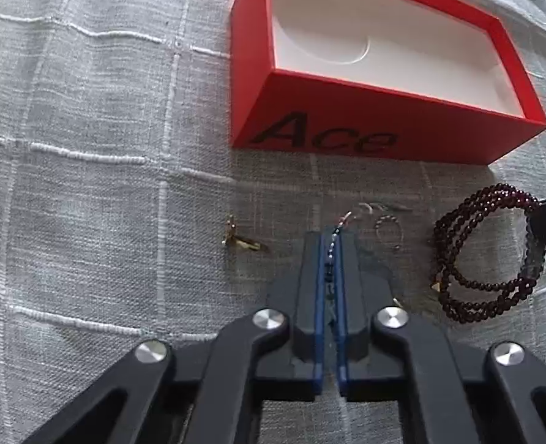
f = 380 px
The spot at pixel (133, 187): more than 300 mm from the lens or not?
nope

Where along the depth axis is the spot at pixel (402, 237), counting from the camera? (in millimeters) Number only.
187

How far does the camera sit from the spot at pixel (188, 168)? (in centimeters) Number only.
16.3

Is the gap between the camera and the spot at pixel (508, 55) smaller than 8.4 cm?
nope

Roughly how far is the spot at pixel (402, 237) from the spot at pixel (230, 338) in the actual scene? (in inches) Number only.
5.2

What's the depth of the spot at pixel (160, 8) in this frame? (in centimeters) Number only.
18.1

